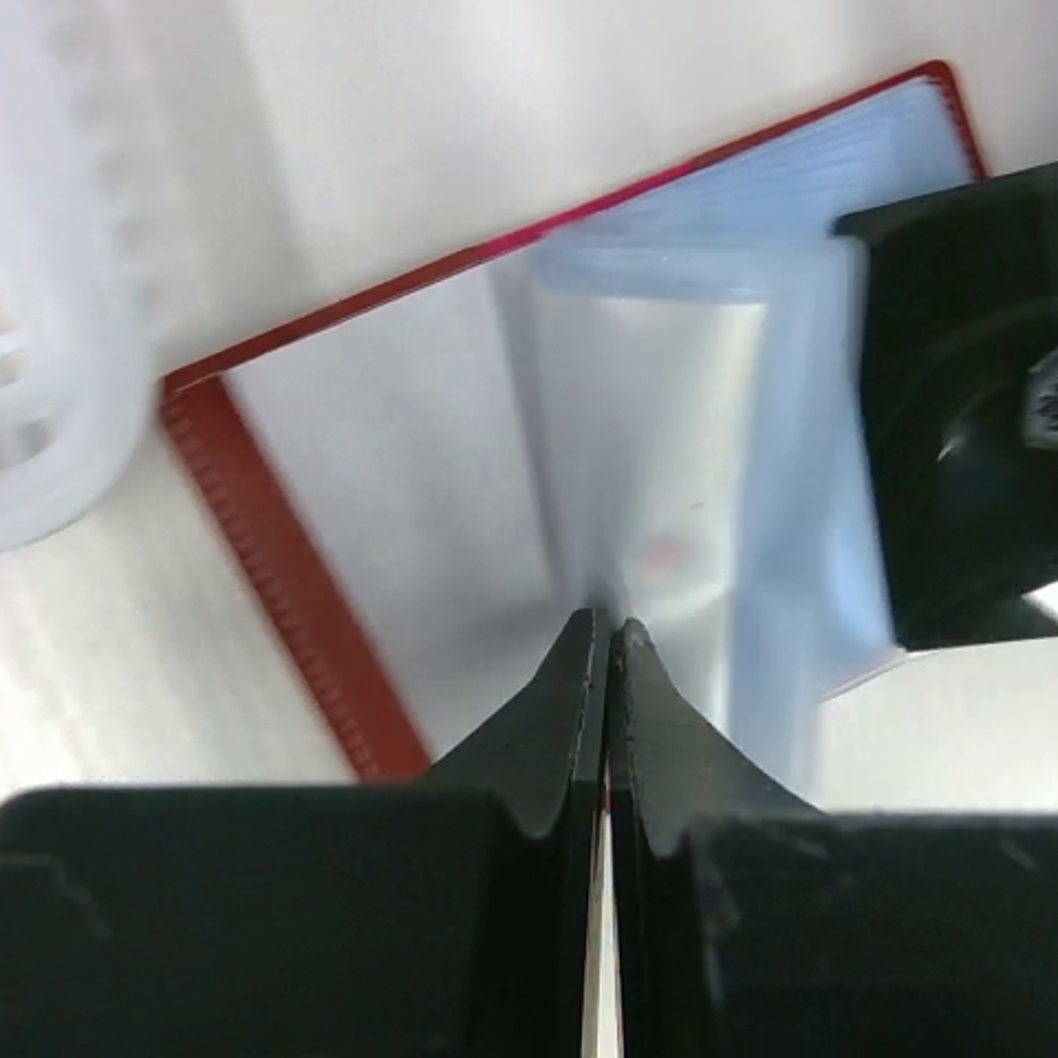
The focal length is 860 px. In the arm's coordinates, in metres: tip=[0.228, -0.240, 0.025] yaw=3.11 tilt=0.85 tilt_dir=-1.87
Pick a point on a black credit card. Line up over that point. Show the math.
Black credit card: pixel (997, 397)
Where the gripper would land: (586, 629)
Gap right in the picture ≈ 0.073 m
Gap up in the picture ≈ 0.043 m
Picture right, in the arm's axes = (cos(yaw), sin(yaw)) = (cos(3.11), sin(3.11)) = (-1.000, 0.032)
Picture up, in the arm's axes = (-sin(yaw), cos(yaw)) = (-0.032, -1.000)
Move = gap right × picture right + gap up × picture up = 0.073 × (-1.000, 0.032) + 0.043 × (-0.032, -1.000) = (-0.074, -0.041) m
Target = tip + move = (0.228, -0.240) + (-0.074, -0.041) = (0.154, -0.281) m
Length of the move = √((-0.074)² + (-0.041)²) = 0.085 m
Lined up before moving (within 0.02 m)? 0.085 ≥ 0.02, so no
